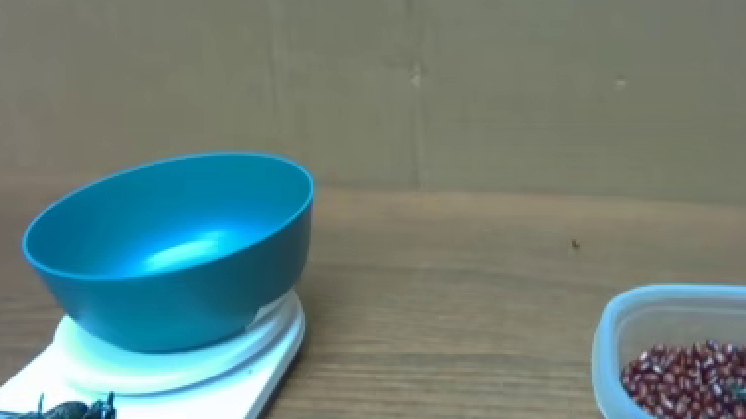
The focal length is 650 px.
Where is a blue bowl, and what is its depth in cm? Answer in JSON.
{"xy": [169, 248], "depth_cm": 45.1}
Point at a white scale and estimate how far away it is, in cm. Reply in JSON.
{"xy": [190, 394], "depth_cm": 35.0}
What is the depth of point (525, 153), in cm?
61.5
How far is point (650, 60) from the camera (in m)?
0.557
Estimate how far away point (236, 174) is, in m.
0.455
